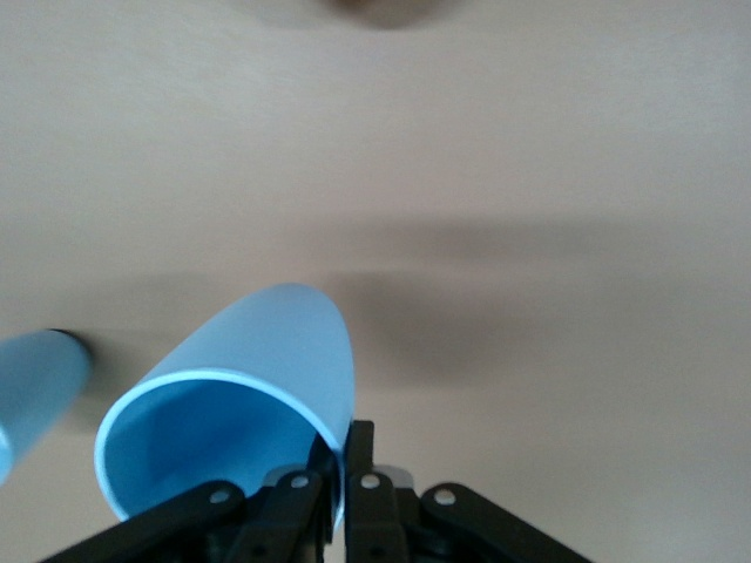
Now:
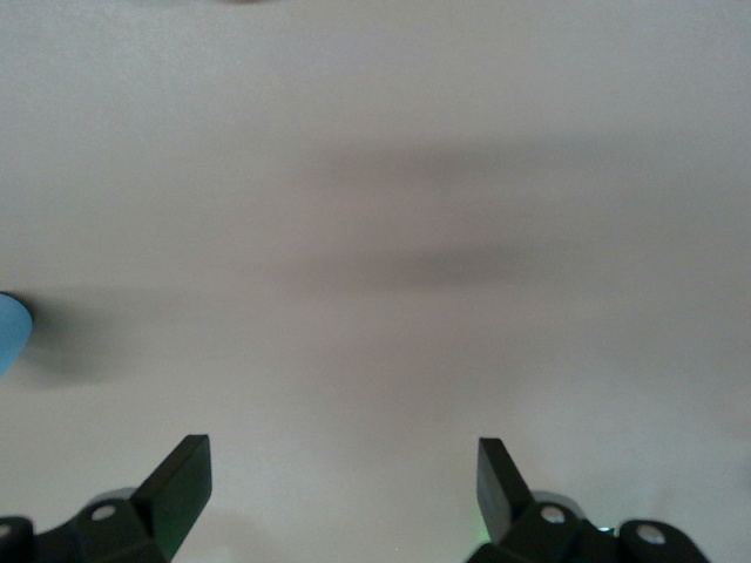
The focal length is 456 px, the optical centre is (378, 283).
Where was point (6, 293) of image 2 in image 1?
[65, 331]
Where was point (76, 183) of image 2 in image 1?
[164, 213]
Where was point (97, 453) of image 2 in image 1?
hidden
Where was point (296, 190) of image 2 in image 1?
[410, 239]
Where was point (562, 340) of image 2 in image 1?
[699, 443]
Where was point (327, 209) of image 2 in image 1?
[443, 264]
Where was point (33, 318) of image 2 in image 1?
[88, 362]
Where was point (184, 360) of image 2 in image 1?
hidden
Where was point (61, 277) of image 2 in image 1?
[128, 318]
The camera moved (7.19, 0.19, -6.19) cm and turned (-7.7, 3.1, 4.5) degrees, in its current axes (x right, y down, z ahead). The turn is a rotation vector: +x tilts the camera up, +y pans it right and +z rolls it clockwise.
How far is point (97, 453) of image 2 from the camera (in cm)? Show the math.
In image 1: hidden, so can't triangulate
Estimated depth ≈ 48.1 cm
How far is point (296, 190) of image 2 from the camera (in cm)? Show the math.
In image 1: (410, 239)
Lens distortion: small
Corrected for the turn = (410, 239) rotated by (7.7, -3.1, -4.5) degrees = (380, 175)
Parallax in x = 380 − 296 = 84 px
Pixels from centre = 380 − 378 = 2 px
Depth = (focal length × move right − pixels from centre × move ahead) ÷ parallax = (456 × 7.19 − 2 × (-6.19)) ÷ 84 = (3278.64 − (-12.38)) ÷ 84 = 3291.02 ÷ 84 = 39.2 cm
